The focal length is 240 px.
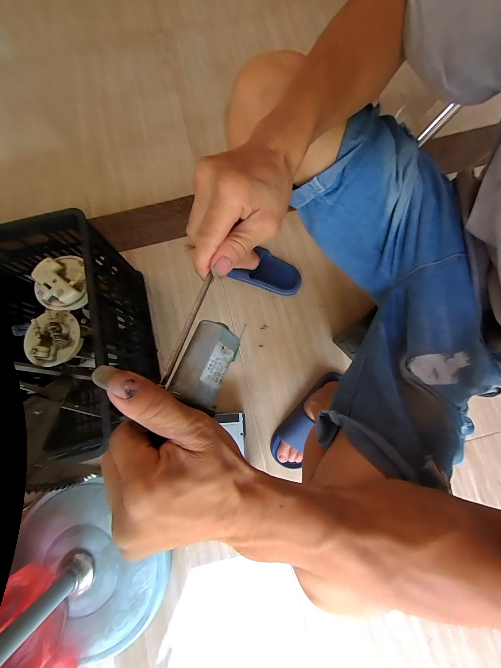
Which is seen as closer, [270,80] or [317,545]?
[317,545]

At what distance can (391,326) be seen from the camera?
379mm

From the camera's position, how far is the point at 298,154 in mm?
214

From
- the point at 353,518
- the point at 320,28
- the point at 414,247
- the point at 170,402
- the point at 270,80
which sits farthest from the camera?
the point at 320,28

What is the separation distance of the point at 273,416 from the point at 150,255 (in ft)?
2.05

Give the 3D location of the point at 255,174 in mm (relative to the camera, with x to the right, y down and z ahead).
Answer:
(4, -122, 185)

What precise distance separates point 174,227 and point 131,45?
20.03 inches

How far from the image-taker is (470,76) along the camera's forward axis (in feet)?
0.75

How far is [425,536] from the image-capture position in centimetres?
17.8

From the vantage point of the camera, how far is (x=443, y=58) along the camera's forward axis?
229mm

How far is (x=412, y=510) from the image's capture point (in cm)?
19.5

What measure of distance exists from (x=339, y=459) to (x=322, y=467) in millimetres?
26

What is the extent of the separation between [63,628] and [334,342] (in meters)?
0.90

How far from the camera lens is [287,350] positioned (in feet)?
2.37

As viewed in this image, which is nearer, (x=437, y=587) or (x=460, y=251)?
(x=437, y=587)

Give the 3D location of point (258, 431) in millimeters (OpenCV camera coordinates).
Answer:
(23, 267, 668)

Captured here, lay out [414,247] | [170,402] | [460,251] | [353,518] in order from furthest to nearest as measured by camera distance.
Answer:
[414,247], [460,251], [353,518], [170,402]

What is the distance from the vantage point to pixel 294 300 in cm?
75.4

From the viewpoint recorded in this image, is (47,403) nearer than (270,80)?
No

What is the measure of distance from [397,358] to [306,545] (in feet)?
0.92

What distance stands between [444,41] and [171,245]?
72.1 cm

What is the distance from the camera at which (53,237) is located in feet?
1.74

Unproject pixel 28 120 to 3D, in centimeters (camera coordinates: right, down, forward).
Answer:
(-103.2, -99.2, 113.1)
